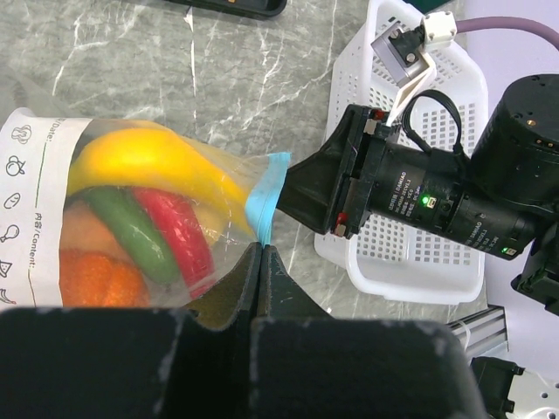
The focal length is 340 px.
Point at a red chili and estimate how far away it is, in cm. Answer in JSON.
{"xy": [169, 211], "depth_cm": 22.1}
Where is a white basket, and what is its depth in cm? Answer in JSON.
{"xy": [395, 261], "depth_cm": 51.6}
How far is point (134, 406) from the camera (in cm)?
2.8
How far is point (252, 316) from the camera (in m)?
0.078
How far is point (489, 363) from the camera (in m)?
0.455
